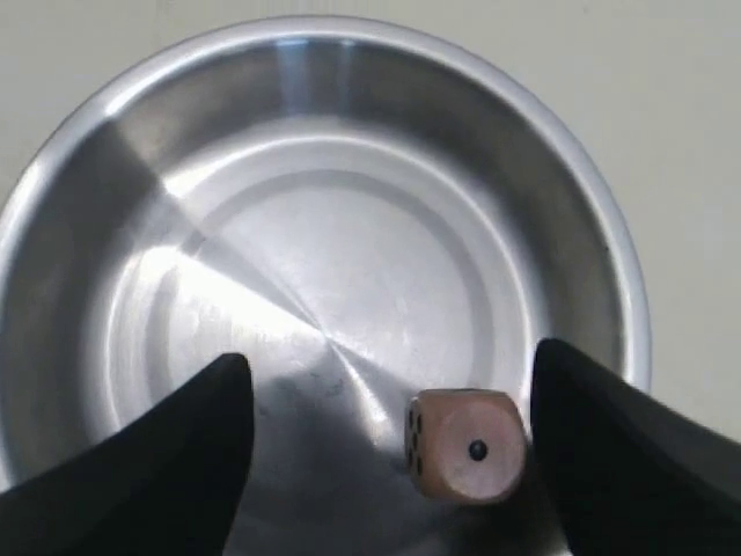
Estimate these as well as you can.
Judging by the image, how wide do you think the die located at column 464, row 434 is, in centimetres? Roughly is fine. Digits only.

4

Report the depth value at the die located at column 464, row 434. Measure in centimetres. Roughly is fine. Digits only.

16

